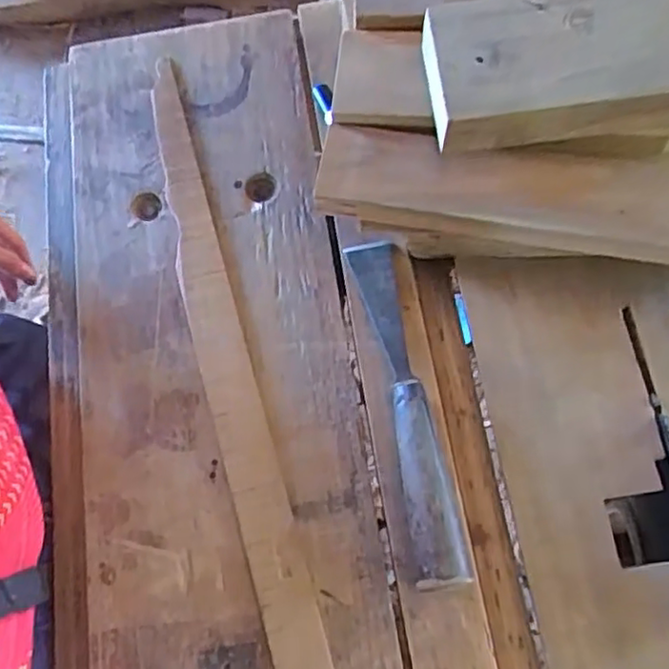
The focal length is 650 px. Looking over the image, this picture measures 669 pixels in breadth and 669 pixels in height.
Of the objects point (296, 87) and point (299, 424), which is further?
point (296, 87)

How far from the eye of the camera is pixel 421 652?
0.42m

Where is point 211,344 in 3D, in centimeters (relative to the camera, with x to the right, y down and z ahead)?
(-9.4, 0.8, 49.3)

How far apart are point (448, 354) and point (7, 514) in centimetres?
32.5

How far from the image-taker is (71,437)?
495mm

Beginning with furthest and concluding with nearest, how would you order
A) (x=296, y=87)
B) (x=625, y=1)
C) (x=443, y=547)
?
(x=296, y=87) > (x=625, y=1) > (x=443, y=547)

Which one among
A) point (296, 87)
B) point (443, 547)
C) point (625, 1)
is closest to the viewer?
point (443, 547)

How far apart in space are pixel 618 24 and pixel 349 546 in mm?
395

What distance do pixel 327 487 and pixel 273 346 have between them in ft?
0.37

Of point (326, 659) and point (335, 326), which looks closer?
point (326, 659)

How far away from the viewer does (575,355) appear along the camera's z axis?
1.581 feet

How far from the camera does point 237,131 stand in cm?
55.4

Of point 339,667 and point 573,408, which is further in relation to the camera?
point 573,408

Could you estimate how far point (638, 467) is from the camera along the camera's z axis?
0.46 meters

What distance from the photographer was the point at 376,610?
0.43 m

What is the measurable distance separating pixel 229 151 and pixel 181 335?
0.17m

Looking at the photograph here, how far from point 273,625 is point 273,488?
0.291ft

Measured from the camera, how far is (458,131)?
1.429 feet

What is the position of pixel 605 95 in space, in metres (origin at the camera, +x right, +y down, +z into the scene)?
(0.171, -0.151, 0.418)

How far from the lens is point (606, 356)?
1.582 feet

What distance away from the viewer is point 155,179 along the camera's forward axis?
21.43 inches

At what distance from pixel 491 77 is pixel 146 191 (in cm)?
28.5

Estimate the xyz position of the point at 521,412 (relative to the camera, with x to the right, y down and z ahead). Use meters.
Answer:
(0.136, 0.057, 0.476)
